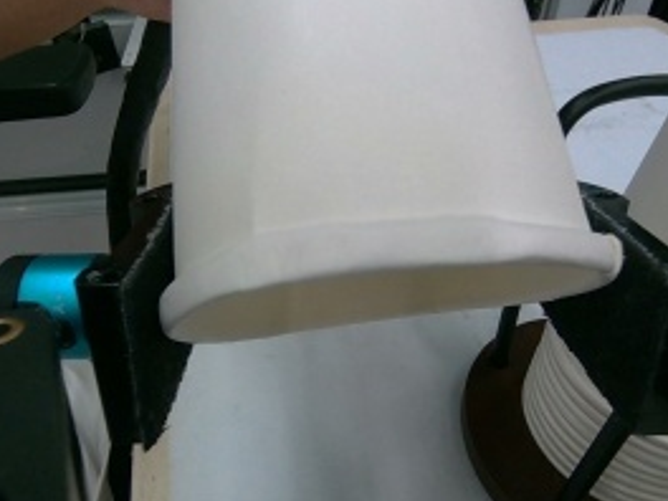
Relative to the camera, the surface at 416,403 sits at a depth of 9 inches.
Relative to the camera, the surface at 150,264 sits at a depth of 3 inches.
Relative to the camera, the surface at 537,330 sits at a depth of 10 inches.
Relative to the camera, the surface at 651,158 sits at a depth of 6 inches.
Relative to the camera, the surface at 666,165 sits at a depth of 5 inches.
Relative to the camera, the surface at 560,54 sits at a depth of 21 inches.
